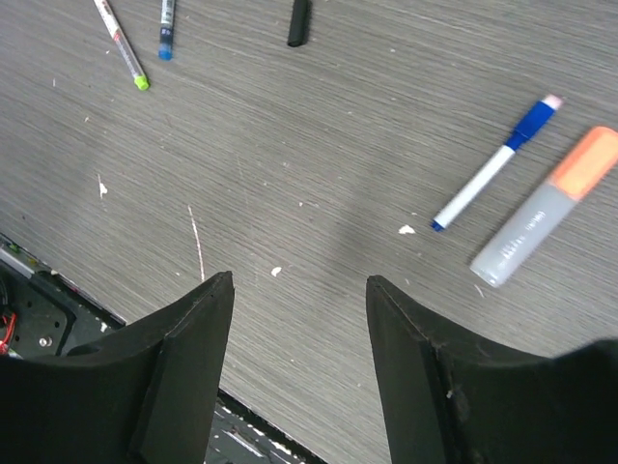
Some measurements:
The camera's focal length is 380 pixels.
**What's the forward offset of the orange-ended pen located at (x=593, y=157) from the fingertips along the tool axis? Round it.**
0.10 m.

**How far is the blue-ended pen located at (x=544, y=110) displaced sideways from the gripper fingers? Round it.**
Right by 0.15 m.

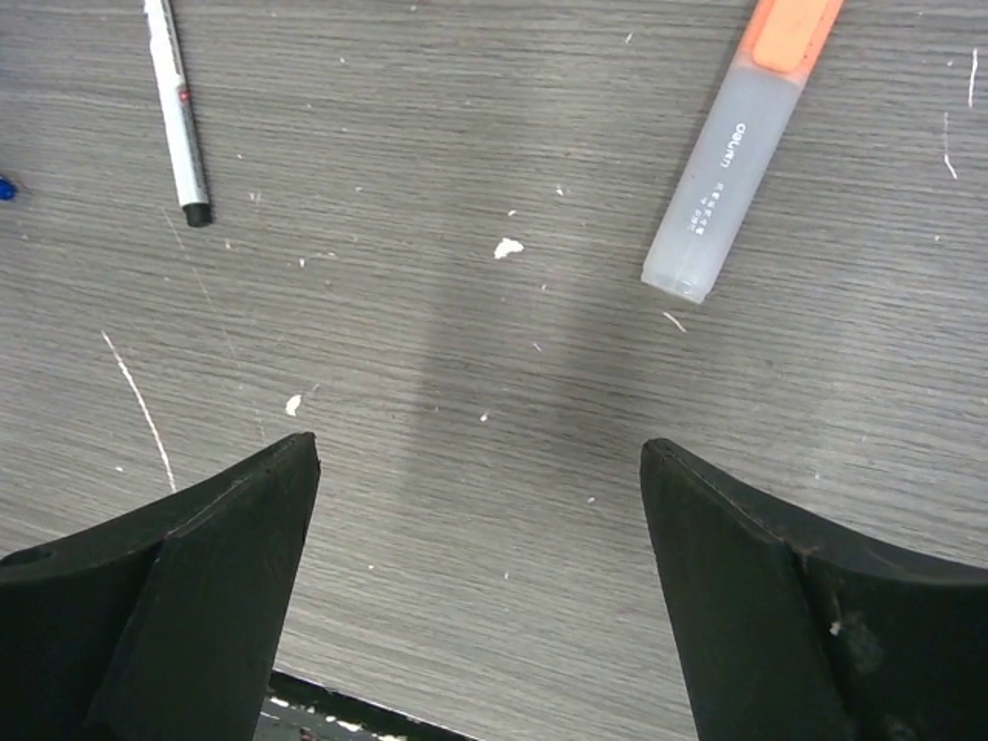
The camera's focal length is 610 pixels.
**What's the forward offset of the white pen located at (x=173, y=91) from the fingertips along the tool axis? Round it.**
0.16 m.

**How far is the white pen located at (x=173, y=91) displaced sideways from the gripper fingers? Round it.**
Left by 0.12 m.

